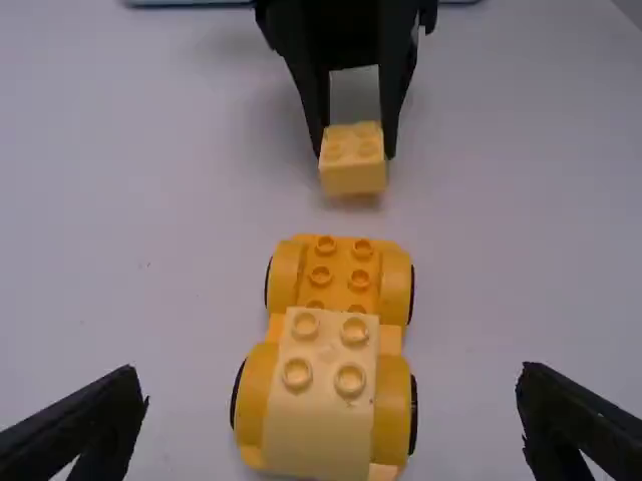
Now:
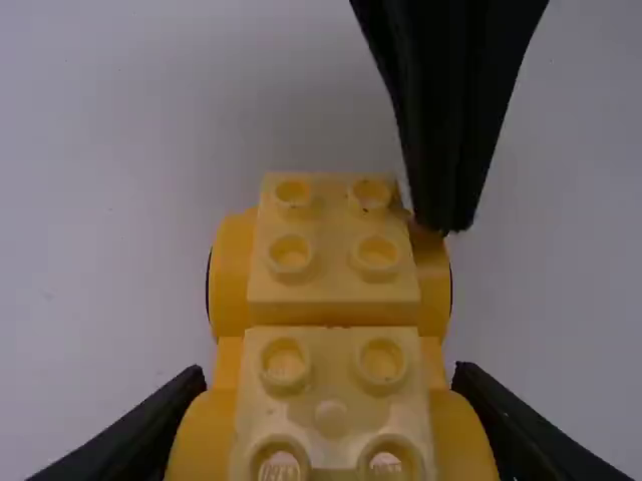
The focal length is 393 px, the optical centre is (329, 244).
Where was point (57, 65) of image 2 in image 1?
[171, 140]
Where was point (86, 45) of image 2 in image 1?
[188, 123]
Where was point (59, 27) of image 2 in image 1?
[166, 109]
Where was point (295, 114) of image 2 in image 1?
hidden
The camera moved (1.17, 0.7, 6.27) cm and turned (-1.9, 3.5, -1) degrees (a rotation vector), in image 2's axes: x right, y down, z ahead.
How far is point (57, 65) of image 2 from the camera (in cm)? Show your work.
Match in image 1: (171, 140)
Lens distortion: small
Without the rotation = (171, 140) rotated by (1.9, -3.5, 1) degrees = (143, 120)
Shift in x = 143 - 57 = 86 px
Pixels from centre = 143 - 329 = -186 px
Depth = (focal length × move right - pixels from centre × move ahead) / shift = (393 × 1.17 - (-186) × 6.27) / 86 = (459.81 - (-1166.22)) / 86 = 1626.03 / 86 = 18.9 cm
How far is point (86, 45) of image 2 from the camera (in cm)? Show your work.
Match in image 1: (188, 123)
Lens distortion: small
Without the rotation = (188, 123) rotated by (1.9, -3.5, 1) degrees = (161, 103)
Shift in x = 161 - 86 = 75 px
Pixels from centre = 161 - 329 = -168 px
Depth = (focal length × move right - pixels from centre × move ahead) / shift = (393 × 1.17 - (-168) × 6.27) / 75 = (459.81 - (-1053.36)) / 75 = 1513.17 / 75 = 20.2 cm
